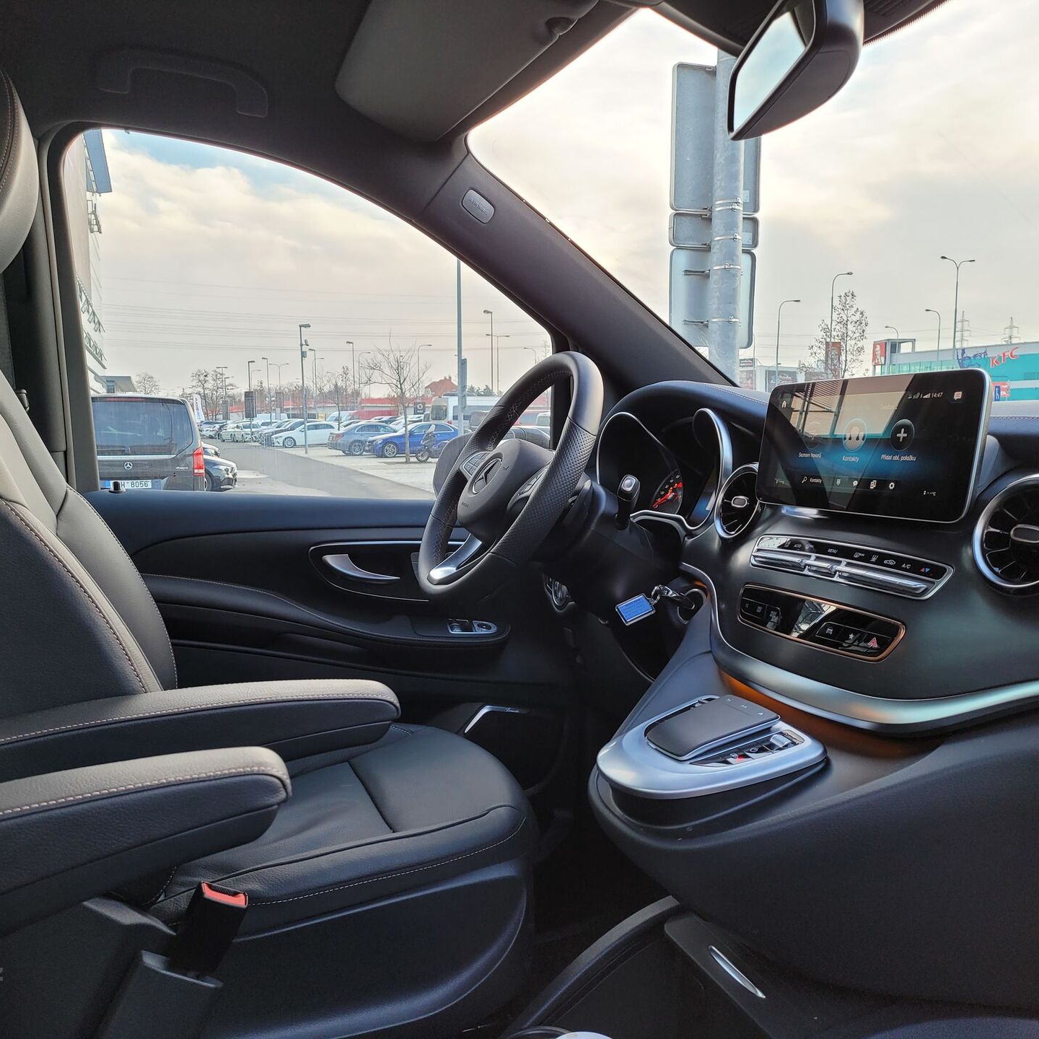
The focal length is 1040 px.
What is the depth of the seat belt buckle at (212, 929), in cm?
94.0
